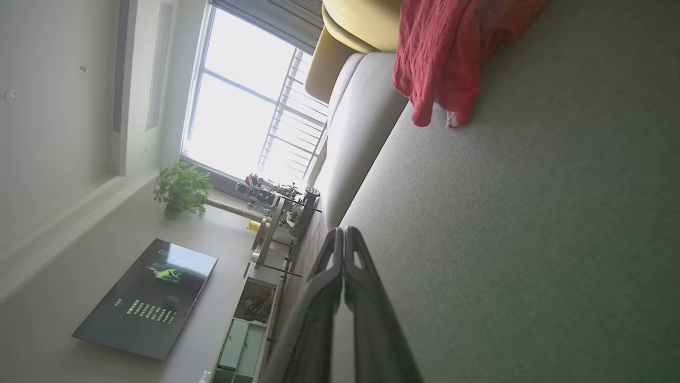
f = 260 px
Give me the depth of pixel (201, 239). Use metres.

Approximately 3.41 m.

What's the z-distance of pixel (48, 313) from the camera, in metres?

Approximately 2.11 m.

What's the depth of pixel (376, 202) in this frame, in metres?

Approximately 0.37 m.

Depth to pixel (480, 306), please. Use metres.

Approximately 0.17 m.

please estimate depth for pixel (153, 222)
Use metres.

Approximately 3.31 m.

